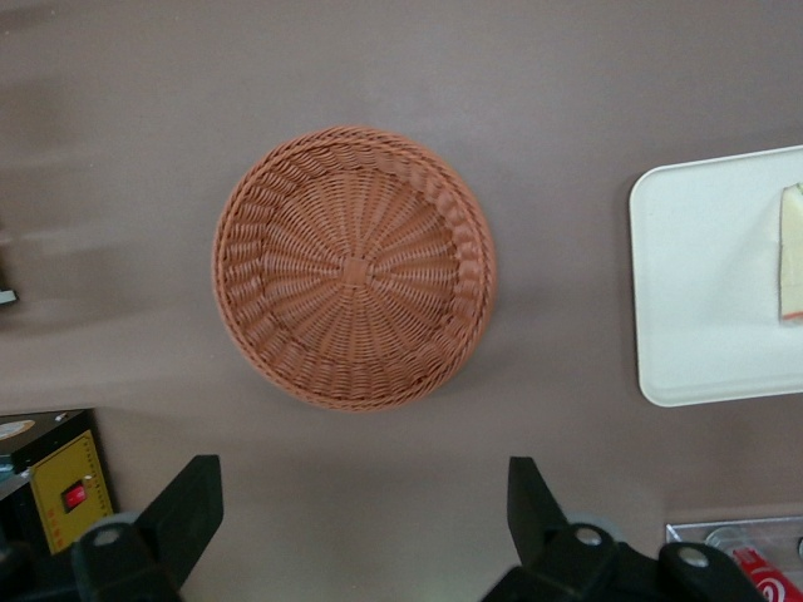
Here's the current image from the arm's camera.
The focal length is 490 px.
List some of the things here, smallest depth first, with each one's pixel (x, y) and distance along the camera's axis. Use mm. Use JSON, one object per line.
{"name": "white rectangular tray", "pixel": [705, 233], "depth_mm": 516}
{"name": "brown wicker basket", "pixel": [354, 269], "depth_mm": 538}
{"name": "black and yellow device", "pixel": [54, 485], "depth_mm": 539}

